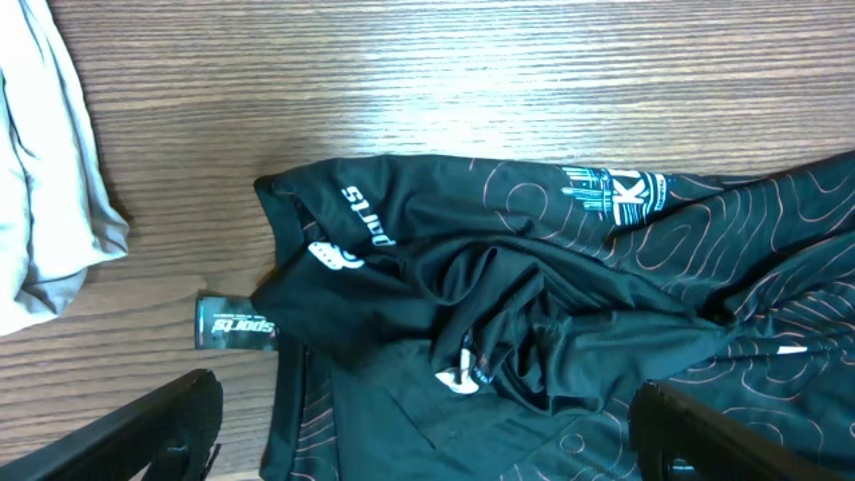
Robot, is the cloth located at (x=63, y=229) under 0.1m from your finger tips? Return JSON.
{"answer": false}
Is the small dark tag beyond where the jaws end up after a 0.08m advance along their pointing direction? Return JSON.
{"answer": true}
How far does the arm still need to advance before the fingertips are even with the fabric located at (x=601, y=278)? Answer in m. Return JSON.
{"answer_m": 0.136}
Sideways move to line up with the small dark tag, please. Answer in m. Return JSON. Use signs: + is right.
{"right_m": -0.108}
